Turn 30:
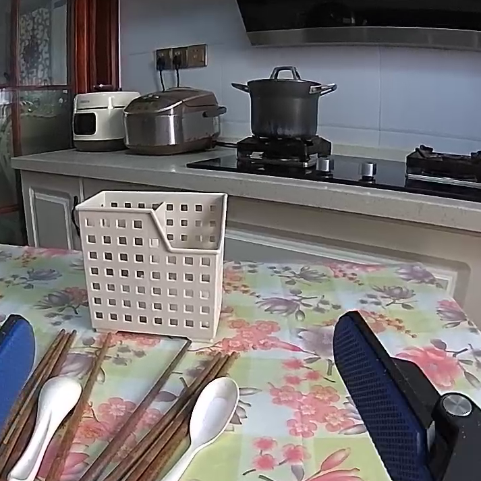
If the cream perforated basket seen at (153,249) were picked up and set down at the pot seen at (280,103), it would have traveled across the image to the right.
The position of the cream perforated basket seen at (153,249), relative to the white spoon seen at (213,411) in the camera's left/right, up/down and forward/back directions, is 5.5 cm to the left, 12.6 cm up and 10.2 cm forward.
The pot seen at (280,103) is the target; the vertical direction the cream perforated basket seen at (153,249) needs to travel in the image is up.
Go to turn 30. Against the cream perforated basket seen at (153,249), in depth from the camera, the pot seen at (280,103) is farther.
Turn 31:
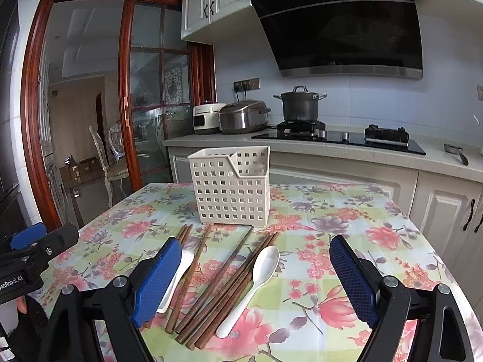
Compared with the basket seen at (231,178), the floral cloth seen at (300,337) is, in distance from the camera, closer.
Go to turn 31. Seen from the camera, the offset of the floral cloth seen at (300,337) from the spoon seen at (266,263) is 3.3 cm to the right, 5.3 cm down and 11.0 cm back.
